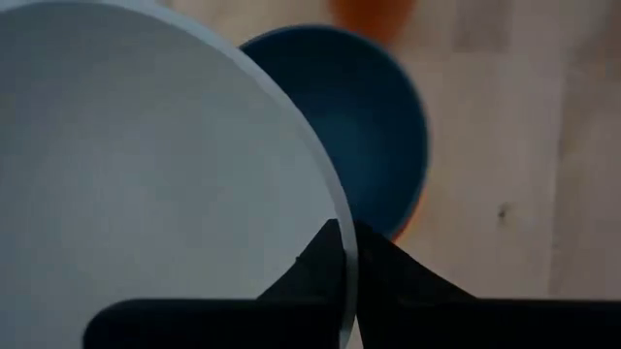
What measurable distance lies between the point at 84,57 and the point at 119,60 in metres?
0.012

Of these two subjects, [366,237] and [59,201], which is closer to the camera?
[366,237]

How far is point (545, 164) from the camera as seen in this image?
9.53 inches

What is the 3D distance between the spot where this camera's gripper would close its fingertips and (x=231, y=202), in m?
0.045

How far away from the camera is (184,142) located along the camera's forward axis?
4.65 inches

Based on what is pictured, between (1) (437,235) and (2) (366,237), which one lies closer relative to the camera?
(2) (366,237)

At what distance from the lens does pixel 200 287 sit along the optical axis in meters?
0.129

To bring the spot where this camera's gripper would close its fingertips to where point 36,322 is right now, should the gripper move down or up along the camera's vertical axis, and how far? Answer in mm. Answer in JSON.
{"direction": "down", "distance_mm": 40}

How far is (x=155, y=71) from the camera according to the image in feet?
0.345

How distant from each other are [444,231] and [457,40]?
0.155 m

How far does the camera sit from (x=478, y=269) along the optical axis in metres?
0.248

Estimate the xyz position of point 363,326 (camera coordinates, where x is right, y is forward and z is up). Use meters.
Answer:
(0.013, 0.082, -0.039)

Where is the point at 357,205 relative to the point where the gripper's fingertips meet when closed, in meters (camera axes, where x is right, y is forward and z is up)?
(0.025, 0.140, -0.003)

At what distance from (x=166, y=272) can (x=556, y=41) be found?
31.1 cm

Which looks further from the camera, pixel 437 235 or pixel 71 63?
pixel 437 235

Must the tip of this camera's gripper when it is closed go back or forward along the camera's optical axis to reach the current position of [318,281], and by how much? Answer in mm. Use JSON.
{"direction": "back", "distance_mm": 47}

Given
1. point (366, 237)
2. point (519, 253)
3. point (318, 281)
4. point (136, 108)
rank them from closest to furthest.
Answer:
point (318, 281), point (366, 237), point (136, 108), point (519, 253)

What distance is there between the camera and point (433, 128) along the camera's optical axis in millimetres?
255

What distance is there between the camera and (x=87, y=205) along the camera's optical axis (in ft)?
0.418

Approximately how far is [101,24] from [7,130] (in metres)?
0.058

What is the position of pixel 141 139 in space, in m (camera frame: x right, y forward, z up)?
(-0.066, 0.120, 0.015)

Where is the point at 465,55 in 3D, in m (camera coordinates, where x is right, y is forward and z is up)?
(0.123, 0.252, 0.098)

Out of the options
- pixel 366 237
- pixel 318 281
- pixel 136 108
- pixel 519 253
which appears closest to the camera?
pixel 318 281

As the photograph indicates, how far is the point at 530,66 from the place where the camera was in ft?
0.802

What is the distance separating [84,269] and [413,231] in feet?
0.715

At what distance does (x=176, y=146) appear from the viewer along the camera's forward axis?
120 millimetres

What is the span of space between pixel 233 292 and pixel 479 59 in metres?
0.251
